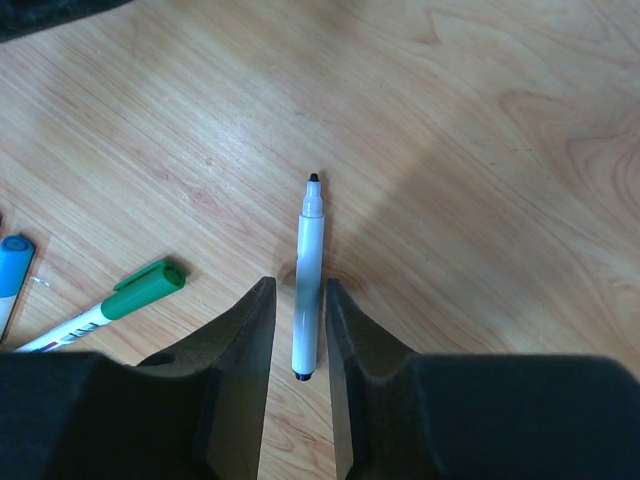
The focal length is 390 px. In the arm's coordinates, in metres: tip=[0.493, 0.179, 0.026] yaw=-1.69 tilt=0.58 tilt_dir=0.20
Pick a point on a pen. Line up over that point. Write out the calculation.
Pen: pixel (312, 217)
Spot straight below the gripper: (300, 288)
Gap right in the image ~ 0.006 m
Gap up in the image ~ 0.029 m
Image right, in the arm's axes = (cos(yaw), sin(yaw)) = (cos(-1.69), sin(-1.69)) = (-0.119, -0.993)
Image up, in the arm's axes = (-sin(yaw), cos(yaw)) = (0.993, -0.119)
Move = gap right * image right + gap up * image up = 0.006 * (-0.119, -0.993) + 0.029 * (0.993, -0.119) = (0.028, -0.009) m
Goal = tip + move = (0.493, 0.179) + (0.028, -0.009) = (0.521, 0.170) m
Length of the move = sqrt(0.028**2 + (-0.009)**2) = 0.029 m
Lined up before moving (within 0.02 m)? 0.029 >= 0.02, so no
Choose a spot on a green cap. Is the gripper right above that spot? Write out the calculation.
Green cap: pixel (163, 277)
Spot straight below the gripper: (300, 288)
Gap right in the image ~ -0.055 m
Gap up in the image ~ 0.002 m
Image right, in the arm's axes = (cos(yaw), sin(yaw)) = (cos(-1.69), sin(-1.69)) = (-0.119, -0.993)
Image up, in the arm's axes = (-sin(yaw), cos(yaw)) = (0.993, -0.119)
Move = gap right * image right + gap up * image up = -0.055 * (-0.119, -0.993) + 0.002 * (0.993, -0.119) = (0.009, 0.054) m
Goal = tip + move = (0.493, 0.179) + (0.009, 0.054) = (0.502, 0.233) m
Length of the move = sqrt(0.009**2 + 0.054**2) = 0.055 m
Lined up (within 0.02 m)? 0.055 >= 0.02, so no
